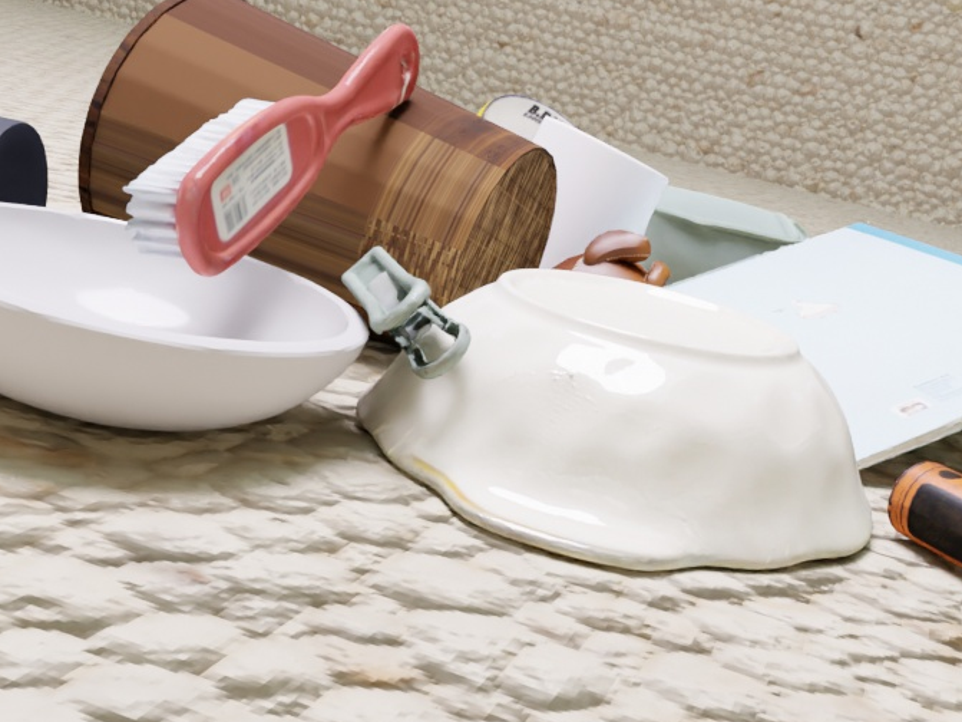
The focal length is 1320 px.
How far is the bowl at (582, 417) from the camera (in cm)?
47.5
